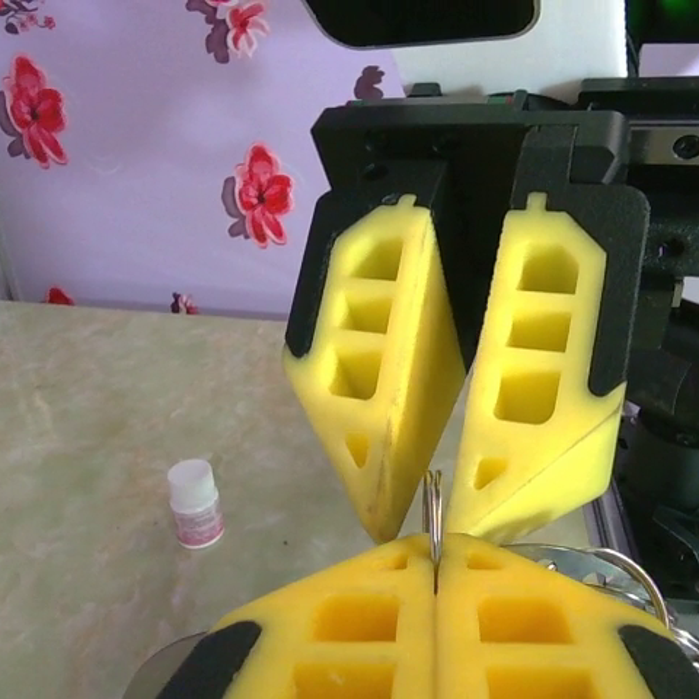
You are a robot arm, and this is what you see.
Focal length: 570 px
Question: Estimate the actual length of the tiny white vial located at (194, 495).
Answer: 58 millimetres, roughly.

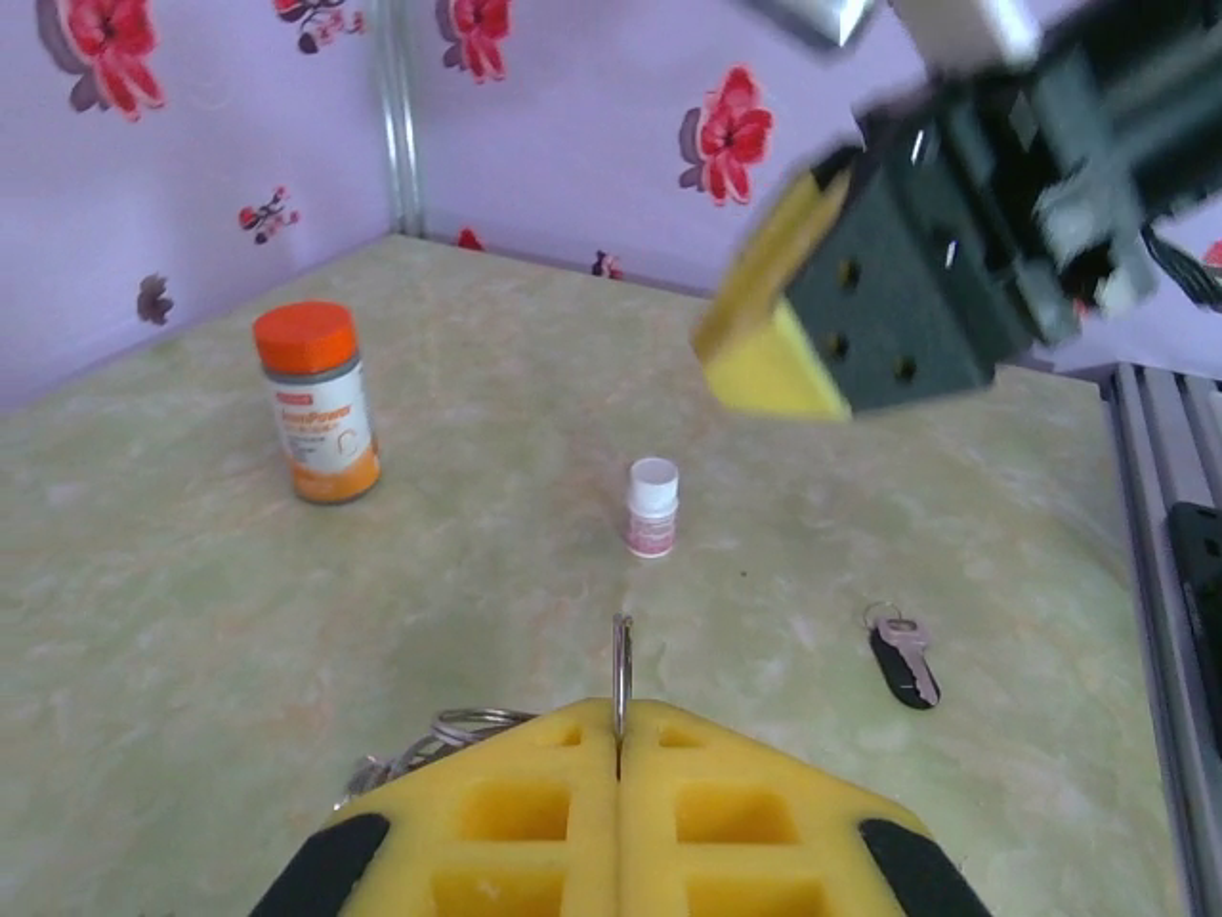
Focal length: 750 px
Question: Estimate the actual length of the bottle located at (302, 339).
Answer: 116 millimetres, roughly.

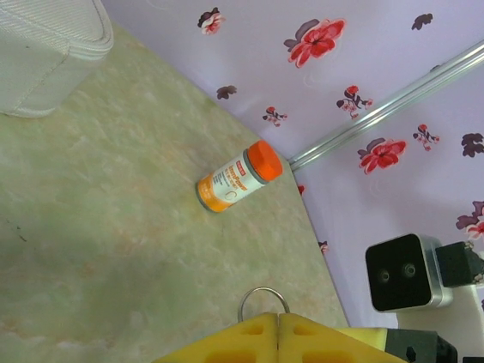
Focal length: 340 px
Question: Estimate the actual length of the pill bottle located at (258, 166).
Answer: 117 millimetres, roughly.

